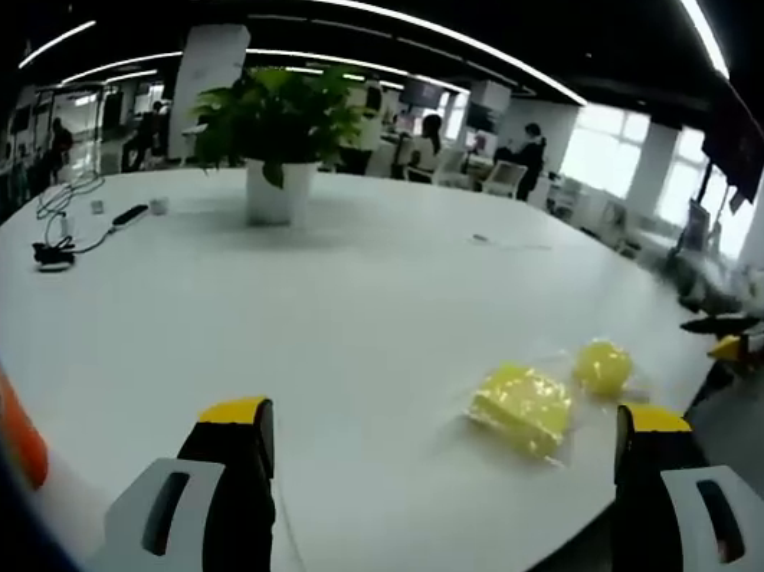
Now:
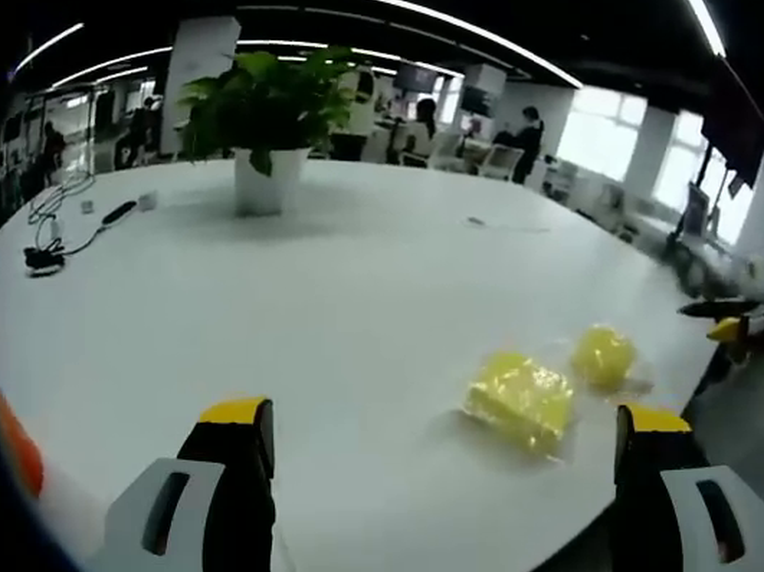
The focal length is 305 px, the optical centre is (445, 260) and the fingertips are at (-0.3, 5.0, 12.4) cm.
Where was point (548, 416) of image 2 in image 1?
[548, 422]
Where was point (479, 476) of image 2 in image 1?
[481, 479]
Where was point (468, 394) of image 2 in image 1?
[472, 400]
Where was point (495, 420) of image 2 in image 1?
[498, 424]
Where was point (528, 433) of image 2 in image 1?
[529, 437]
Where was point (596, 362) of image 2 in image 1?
[594, 375]
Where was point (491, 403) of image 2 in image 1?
[494, 408]
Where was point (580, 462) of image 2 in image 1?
[578, 465]
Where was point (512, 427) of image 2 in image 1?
[514, 432]
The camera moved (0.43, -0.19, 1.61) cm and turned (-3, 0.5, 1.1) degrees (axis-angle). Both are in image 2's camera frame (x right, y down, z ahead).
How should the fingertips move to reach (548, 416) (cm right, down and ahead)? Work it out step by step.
In image 1: (548, 422)
Lens distortion: too large to triangulate
Estimated depth ≈ 21.4 cm
Right of the camera ≈ 8.4 cm
Down from the camera ≈ 12.6 cm
From the fingertips = (right, down, depth) - fingertips = (8.4, 12.6, 21.4) - (-0.3, 5.0, 12.4) = (8.7, 7.6, 9.0) cm
Would the fingertips close on that exact spot? no
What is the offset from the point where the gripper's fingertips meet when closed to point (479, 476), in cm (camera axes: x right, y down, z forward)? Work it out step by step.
In image 1: (481, 479)
Lens distortion: too large to triangulate
Estimated depth ≈ 19.0 cm
Right of the camera ≈ 2.6 cm
Down from the camera ≈ 16.6 cm
From the fingertips = (right, down, depth) - fingertips = (2.6, 16.6, 19.0) - (-0.3, 5.0, 12.4) = (2.9, 11.6, 6.6) cm
Would the fingertips close on that exact spot? no
